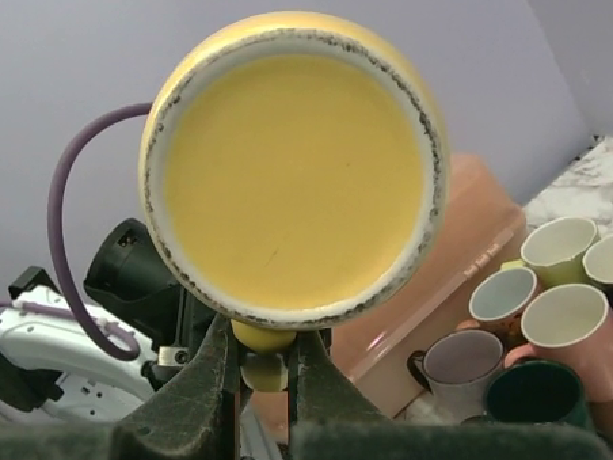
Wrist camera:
From the camera's point of view, is point (323, 441) or point (42, 326) farther away? -> point (42, 326)
What's the 3D distance point (411, 282) to point (42, 326)? Roughly is fine. Don't use digits. -> forty centimetres
is point (491, 373) behind point (167, 4) depth-wise
Return a boolean. -> false
Give me the depth of point (540, 79). Roughly is fine. Don't use digits. -> ninety-one centimetres
Tell me the distance from the viewpoint to point (16, 10). Roughly is fine. Don't use digits. -> sixty-eight centimetres
What's the z-distance of point (411, 282) from the camera? Roughly is fine. Don't use digits. -> sixty-four centimetres
Let me check the distance from point (323, 441) to point (16, 10). Roughly is fine. Don't use digits. -> eighty centimetres
